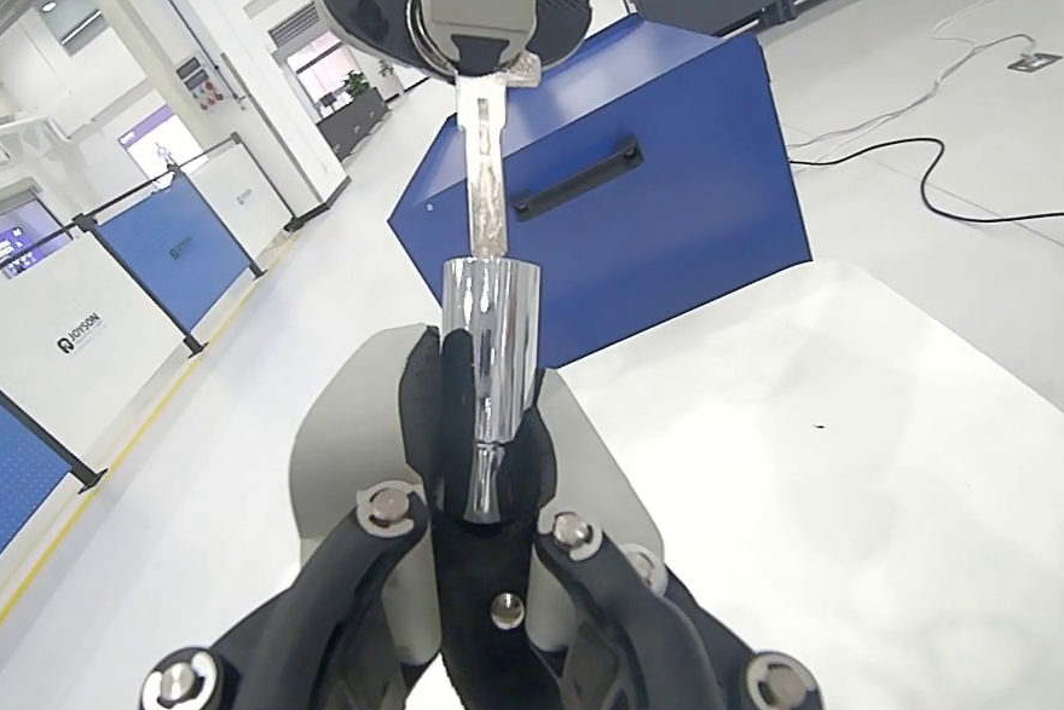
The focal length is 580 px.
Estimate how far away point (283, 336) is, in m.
3.571
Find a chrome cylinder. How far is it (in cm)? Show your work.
Position in the image: (490, 294)
Opposite edges: (487, 523), (491, 258)
Span in the image = sqrt((491 - 487)^2 + (523 - 258)^2) = 265 px
Physical span ≈ 4.9 cm
Depth = focal length * physical span / span in the image = 580 * 4.9 / 265 = 10.7 cm
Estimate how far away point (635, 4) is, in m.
3.578
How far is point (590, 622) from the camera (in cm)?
7.7
